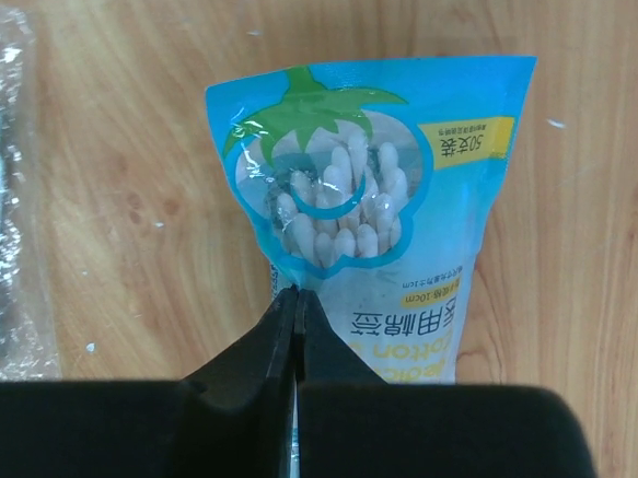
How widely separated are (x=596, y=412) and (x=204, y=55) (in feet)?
0.776

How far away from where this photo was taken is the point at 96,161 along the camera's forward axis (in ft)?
0.438

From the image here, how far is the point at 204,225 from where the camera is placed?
0.148 m

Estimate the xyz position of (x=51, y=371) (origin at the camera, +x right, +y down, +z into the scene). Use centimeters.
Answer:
(-8.9, 4.4, 15.6)

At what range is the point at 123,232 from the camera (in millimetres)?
144

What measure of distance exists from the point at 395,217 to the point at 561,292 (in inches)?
4.00

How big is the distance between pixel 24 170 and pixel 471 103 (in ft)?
0.406

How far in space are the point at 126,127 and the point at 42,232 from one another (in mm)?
41

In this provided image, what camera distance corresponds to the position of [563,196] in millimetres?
170

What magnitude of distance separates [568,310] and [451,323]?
0.077 metres

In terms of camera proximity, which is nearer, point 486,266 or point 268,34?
point 268,34

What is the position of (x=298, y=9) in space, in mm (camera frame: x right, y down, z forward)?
(-6, -63, 127)

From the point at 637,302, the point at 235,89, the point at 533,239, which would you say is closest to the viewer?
the point at 235,89

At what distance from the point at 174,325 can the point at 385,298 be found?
7.4 centimetres

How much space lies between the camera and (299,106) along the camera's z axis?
0.393 feet

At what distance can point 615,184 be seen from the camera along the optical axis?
17.3cm

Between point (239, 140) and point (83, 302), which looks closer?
point (239, 140)

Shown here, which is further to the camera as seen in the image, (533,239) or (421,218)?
(533,239)

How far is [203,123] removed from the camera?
135 mm

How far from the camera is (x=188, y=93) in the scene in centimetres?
13.1

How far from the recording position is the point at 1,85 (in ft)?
0.393

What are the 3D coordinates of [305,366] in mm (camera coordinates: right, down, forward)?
(-2, 23, 86)

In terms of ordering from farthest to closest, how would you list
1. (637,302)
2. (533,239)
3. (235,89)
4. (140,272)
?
(637,302) → (533,239) → (140,272) → (235,89)
